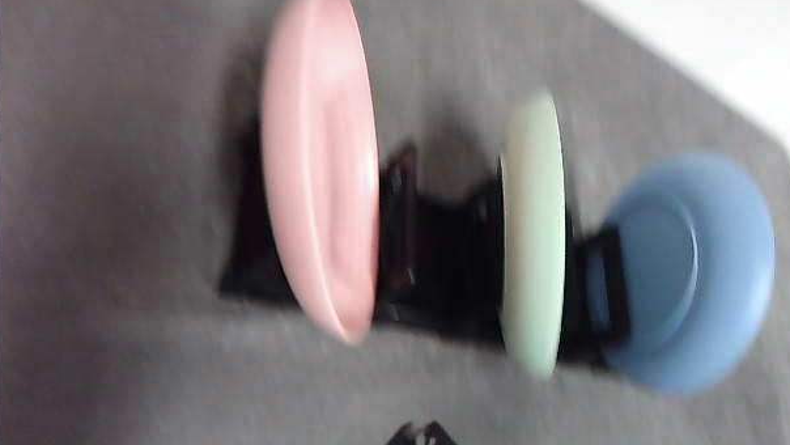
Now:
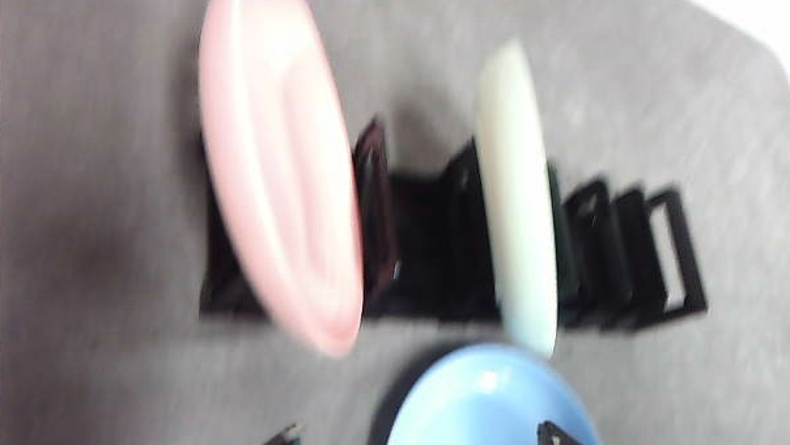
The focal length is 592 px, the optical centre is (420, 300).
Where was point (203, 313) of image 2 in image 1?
[220, 291]
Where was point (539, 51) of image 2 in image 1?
[562, 109]
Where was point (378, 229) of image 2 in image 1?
[395, 237]
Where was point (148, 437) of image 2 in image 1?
[154, 398]
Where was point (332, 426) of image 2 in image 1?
[327, 418]
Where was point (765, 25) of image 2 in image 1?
[777, 116]
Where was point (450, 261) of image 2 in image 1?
[458, 282]
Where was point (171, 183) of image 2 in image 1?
[211, 172]
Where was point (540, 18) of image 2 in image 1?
[566, 80]
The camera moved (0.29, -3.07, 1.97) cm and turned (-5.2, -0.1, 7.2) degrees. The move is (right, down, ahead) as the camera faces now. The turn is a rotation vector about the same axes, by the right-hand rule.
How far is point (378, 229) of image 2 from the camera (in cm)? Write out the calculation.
Same point in image 1: (395, 237)
Lens distortion: small
With the camera's turn undone = (395, 237) rotated by (5.2, 0.1, -7.2) degrees = (384, 186)
Shift in y = 186 - 229 = -43 px
Pixels from centre = 186 - 300 = -114 px
Depth = (focal length * move down - pixels from centre * move ahead) / shift = (592 * (-3.07) - (-114) * 1.97) / (-43) = (-1817.44 - (-224.58)) / (-43) = -1592.86 / (-43) = 37.0 cm
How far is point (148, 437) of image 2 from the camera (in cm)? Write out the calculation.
Same point in image 1: (154, 398)
Lens distortion: small
With the camera's turn undone = (154, 398) rotated by (5.2, 0.1, -7.2) degrees = (170, 375)
Shift in y = 375 - 437 = -62 px
Pixels from centre = 375 - 300 = 75 px
Depth = (focal length * move down - pixels from centre * move ahead) / shift = (592 * (-3.07) - 75 * 1.97) / (-62) = (-1817.44 - 147.75) / (-62) = -1965.19 / (-62) = 31.7 cm
